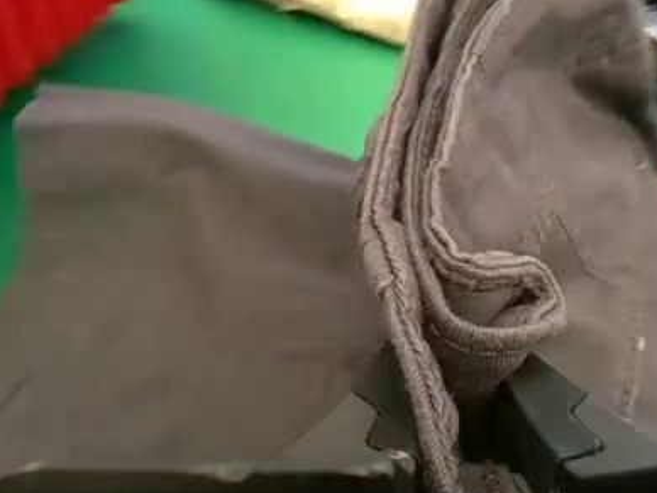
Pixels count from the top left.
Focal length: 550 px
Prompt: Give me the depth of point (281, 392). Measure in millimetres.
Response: 252

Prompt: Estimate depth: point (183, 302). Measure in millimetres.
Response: 284

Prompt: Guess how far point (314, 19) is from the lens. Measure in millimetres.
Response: 574

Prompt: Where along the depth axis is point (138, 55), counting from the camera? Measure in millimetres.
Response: 485

